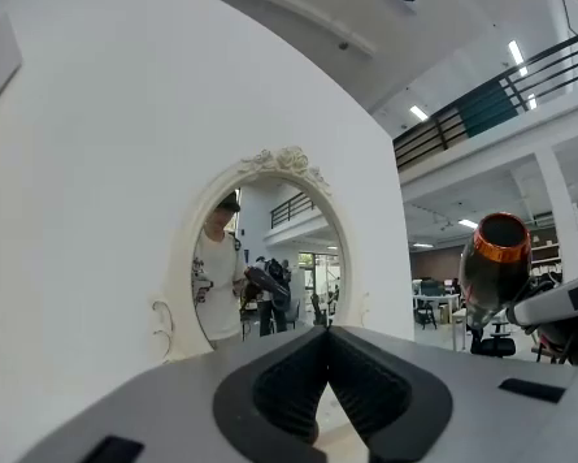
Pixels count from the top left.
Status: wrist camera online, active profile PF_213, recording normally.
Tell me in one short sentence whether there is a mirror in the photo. Yes, there is a mirror in the photo.
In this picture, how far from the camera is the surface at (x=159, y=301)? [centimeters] About 38.1 centimetres.
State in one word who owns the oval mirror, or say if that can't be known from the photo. Unknown
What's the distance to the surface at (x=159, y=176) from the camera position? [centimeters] The surface at (x=159, y=176) sits about 43.2 centimetres away.
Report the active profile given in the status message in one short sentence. The active profile is PF_213.
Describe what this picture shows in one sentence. A wide-angle view past dark gripper fingers shows an ornate oval mirror by a white wall, reflecting a person in a white top and a dark cap, with a bright open workspace and a railed upper level to the right.
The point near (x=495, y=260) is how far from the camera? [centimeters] About 12.1 centimetres from the camera.
